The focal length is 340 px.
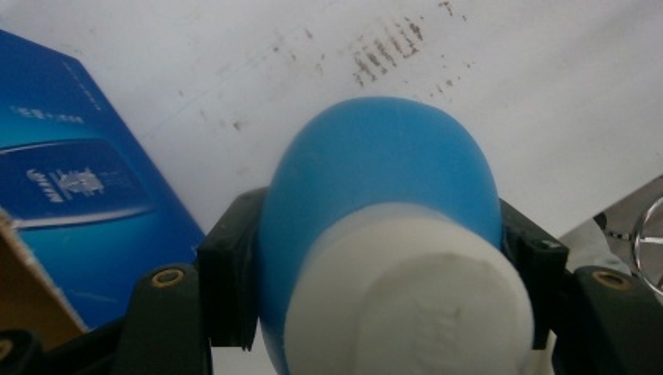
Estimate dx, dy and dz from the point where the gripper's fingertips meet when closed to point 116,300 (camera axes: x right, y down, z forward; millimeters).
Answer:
(-128, 55, 72)

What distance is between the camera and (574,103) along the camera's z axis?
30.9 centimetres

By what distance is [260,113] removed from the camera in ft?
1.00

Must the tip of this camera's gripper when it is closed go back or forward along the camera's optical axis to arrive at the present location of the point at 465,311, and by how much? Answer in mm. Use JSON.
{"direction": "back", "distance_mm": 58}

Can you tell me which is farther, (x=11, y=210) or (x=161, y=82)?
(x=161, y=82)

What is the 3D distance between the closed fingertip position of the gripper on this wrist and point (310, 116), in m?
0.21

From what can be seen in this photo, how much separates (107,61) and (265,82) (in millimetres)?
141

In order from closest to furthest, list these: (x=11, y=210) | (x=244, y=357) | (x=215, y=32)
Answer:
(x=11, y=210) < (x=215, y=32) < (x=244, y=357)

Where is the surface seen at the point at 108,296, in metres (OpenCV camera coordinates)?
(-0.121, 0.059, 0.182)

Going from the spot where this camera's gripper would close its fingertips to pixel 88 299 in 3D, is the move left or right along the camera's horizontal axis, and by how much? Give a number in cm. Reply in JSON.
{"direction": "left", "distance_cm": 13.2}

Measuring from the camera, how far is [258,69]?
0.989 ft

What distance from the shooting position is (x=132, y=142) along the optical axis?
295 mm

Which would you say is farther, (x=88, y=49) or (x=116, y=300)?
(x=88, y=49)

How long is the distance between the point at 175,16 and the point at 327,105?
15.3 cm

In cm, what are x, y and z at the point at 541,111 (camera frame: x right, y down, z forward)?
(19.3, -7.0, 31.0)

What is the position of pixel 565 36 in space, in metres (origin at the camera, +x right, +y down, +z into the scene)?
(0.209, -0.136, 0.301)

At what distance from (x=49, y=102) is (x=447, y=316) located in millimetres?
282

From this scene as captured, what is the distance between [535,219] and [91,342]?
35.4cm

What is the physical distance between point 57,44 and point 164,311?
35.1 centimetres

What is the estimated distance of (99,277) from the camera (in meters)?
0.18

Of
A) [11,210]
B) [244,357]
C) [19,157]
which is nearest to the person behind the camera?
[11,210]

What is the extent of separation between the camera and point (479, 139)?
0.31 m

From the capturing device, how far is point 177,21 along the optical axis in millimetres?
295

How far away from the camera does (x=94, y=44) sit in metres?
0.30

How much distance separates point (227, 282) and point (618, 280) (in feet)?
0.26

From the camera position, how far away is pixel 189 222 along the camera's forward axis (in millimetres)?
307

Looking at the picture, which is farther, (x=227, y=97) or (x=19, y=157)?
(x=227, y=97)
